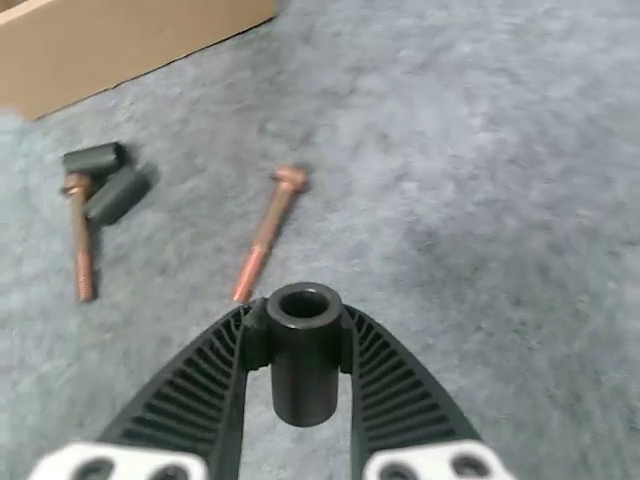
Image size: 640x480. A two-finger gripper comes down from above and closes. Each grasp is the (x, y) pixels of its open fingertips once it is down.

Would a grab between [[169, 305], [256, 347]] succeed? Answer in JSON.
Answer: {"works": false, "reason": "misses"}

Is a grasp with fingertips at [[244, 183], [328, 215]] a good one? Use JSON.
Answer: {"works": true}

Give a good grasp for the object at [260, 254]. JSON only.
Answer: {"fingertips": [[258, 211], [292, 228]]}

